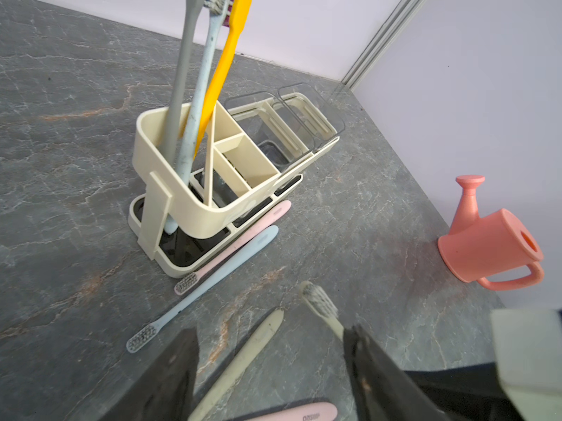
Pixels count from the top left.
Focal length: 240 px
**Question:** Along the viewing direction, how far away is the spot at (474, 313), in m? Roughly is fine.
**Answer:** From the viewpoint of this photo, the spot at (474, 313) is 0.46 m away.

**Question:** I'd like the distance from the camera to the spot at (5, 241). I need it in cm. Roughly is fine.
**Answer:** From where the picture was taken, the spot at (5, 241) is about 16 cm away.

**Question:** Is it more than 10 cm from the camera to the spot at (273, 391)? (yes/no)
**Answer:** Yes.

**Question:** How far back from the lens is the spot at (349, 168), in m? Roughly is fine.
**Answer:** The spot at (349, 168) is at a depth of 0.48 m.

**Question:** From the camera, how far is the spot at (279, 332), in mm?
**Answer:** The spot at (279, 332) is at a depth of 241 mm.

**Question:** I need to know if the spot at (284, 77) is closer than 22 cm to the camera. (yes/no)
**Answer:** No.

